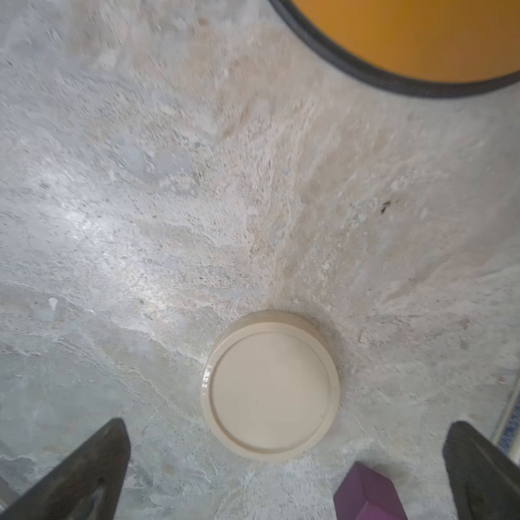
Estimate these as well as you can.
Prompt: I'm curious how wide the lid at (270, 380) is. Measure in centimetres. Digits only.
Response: 7.9

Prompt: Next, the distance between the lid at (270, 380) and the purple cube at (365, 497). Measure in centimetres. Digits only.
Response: 8.3

